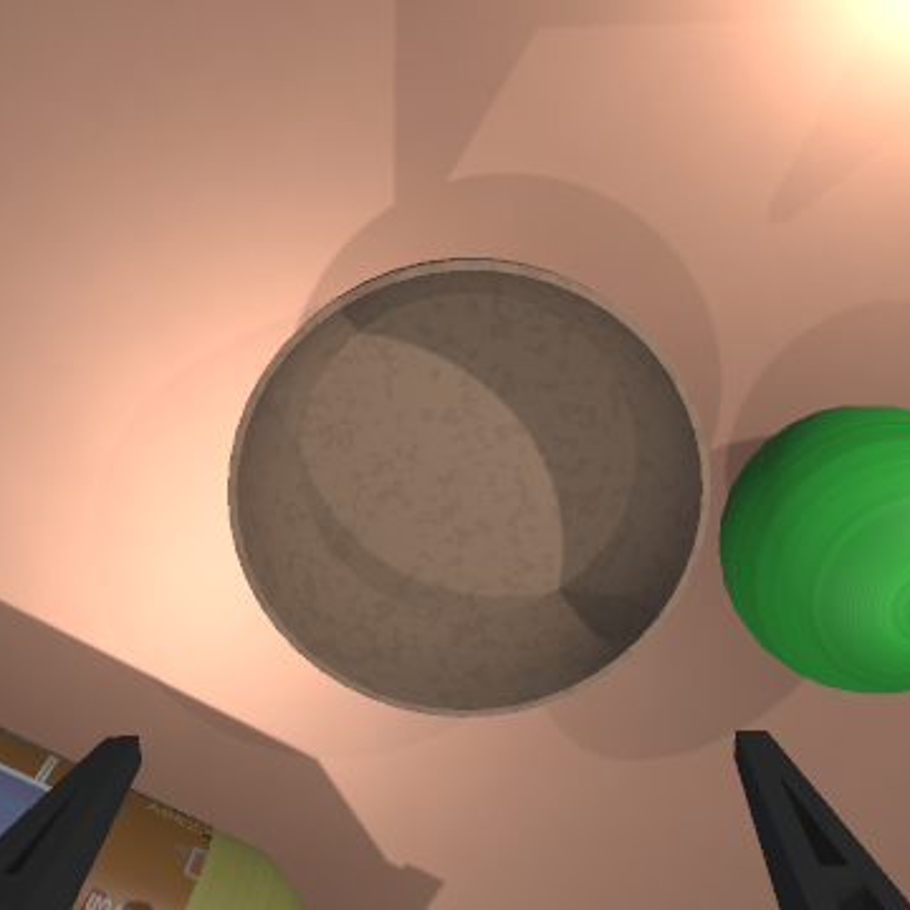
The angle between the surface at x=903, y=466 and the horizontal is 52°.
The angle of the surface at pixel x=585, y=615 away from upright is 21°.
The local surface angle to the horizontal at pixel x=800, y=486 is 65°.
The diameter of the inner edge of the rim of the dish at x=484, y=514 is 10.3 cm.
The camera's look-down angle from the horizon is 73°.
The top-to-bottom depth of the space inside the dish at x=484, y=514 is 3.2 cm.
